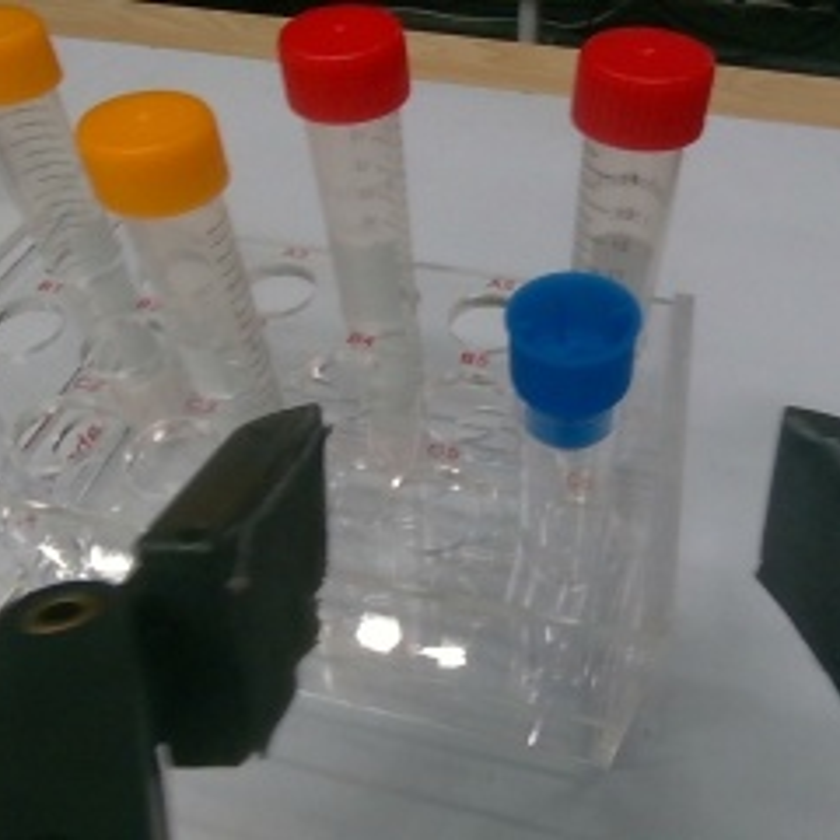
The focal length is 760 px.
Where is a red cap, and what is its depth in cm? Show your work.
Location: (645, 68)
Edges: (575, 89), (708, 89)
Size in the image = 708 - 575 = 133 px
Real size ≈ 1.9 cm
Depth = focal length × real size / size in the image = 760 × 1.9 / 133 = 10.9 cm
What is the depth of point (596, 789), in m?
0.165
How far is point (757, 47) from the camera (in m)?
1.751
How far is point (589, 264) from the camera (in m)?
0.135
